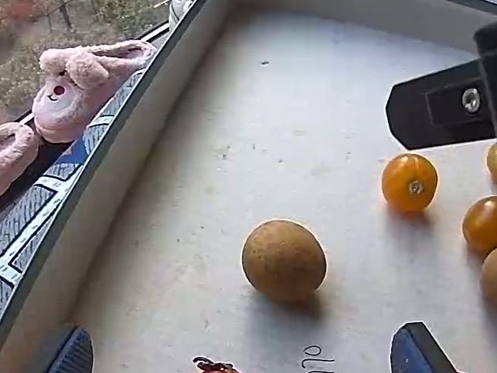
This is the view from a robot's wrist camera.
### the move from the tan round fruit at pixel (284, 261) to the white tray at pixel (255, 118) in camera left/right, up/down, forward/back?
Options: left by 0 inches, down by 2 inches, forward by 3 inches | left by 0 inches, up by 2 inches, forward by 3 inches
left by 0 inches, up by 2 inches, forward by 3 inches

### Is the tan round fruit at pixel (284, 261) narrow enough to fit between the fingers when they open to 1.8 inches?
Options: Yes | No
Yes

